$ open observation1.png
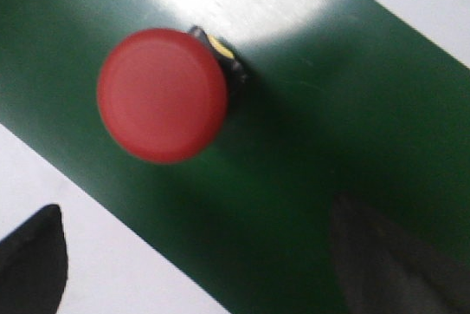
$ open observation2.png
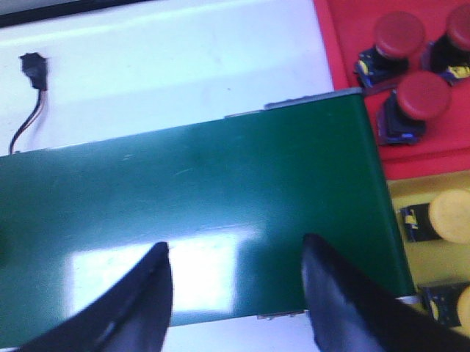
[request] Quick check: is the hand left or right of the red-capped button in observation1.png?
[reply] right
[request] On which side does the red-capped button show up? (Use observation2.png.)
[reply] right
